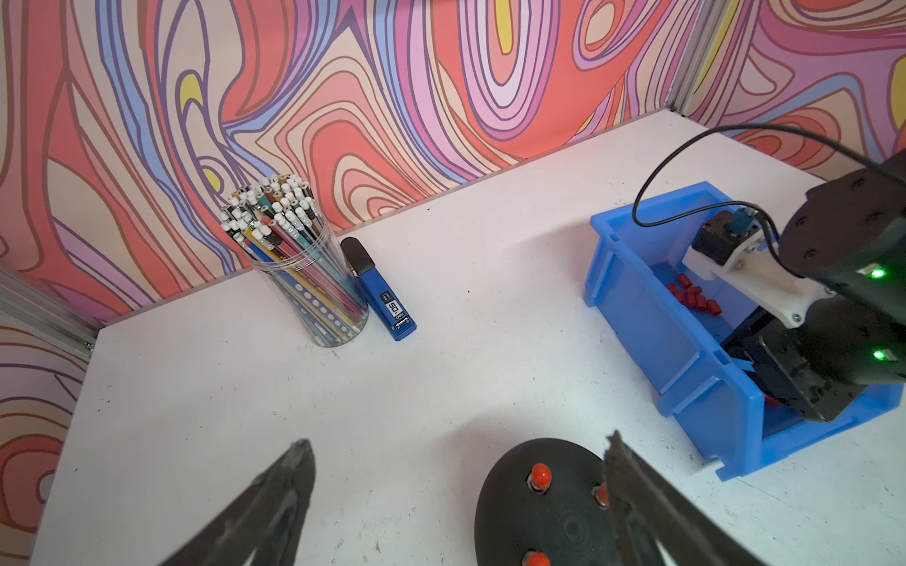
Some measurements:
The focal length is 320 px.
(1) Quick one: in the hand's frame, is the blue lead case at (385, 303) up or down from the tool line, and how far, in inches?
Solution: down: 4.7
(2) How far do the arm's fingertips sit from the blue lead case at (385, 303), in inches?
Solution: 12.4
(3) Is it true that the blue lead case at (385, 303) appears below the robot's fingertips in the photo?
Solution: no
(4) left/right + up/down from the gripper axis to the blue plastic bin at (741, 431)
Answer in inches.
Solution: right: 8.5, then down: 4.6
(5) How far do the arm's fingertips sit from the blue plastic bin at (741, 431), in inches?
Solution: 10.5
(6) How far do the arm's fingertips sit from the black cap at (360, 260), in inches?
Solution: 14.2
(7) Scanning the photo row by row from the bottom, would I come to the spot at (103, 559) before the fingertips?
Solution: yes
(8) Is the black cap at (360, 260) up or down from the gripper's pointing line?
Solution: down
